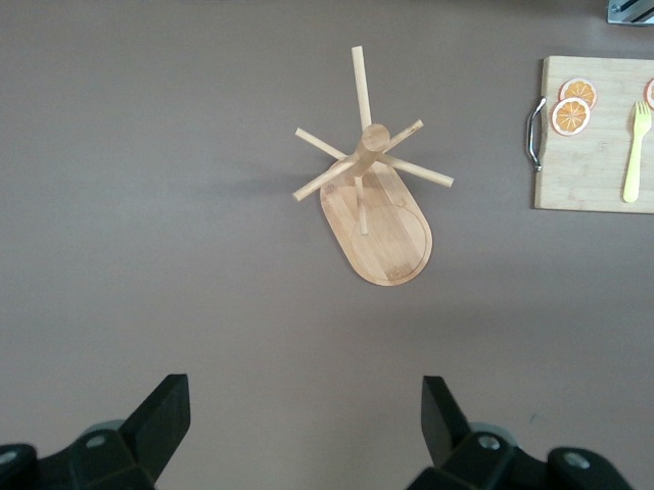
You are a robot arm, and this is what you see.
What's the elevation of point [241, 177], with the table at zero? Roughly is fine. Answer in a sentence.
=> It's 0 centimeters up.
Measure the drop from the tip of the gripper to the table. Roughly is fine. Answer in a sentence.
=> The tips are 47 centimeters up.
